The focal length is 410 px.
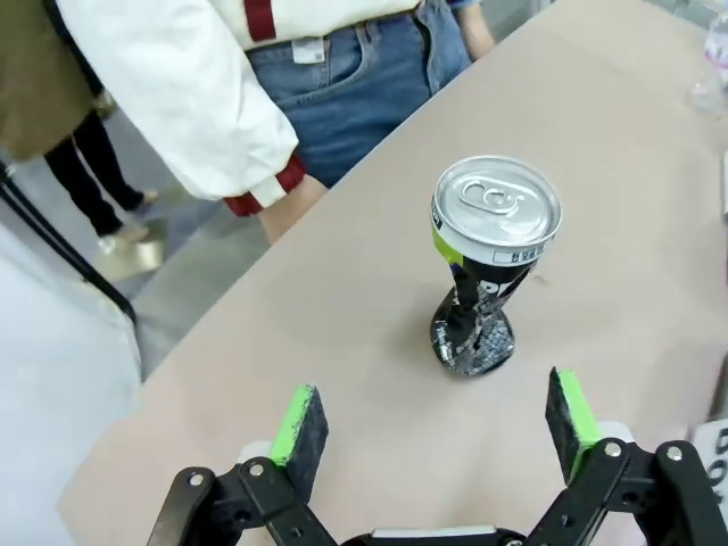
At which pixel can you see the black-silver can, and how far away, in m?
[484,267], 0.159 m

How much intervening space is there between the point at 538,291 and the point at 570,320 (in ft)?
0.103

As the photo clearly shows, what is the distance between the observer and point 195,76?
0.997 ft

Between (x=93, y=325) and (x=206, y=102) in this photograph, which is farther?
(x=93, y=325)

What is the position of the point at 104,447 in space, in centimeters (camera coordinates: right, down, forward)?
(-20.3, 13.2, 25.9)

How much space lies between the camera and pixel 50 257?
0.954 meters

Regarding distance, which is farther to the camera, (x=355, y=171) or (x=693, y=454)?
(x=355, y=171)

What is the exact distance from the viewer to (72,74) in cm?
96.5

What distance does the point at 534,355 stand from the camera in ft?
0.838

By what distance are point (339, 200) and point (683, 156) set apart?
368 mm

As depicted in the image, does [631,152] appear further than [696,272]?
Yes

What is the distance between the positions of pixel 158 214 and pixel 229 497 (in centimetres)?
178.6

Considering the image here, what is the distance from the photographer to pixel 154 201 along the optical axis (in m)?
1.665

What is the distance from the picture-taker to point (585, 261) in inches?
11.29

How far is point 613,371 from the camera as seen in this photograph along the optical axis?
239 mm

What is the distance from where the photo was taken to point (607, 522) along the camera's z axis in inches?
7.40

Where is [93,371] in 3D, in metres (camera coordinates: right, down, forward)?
(-0.750, 0.255, 0.955)

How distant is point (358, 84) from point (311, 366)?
311 mm
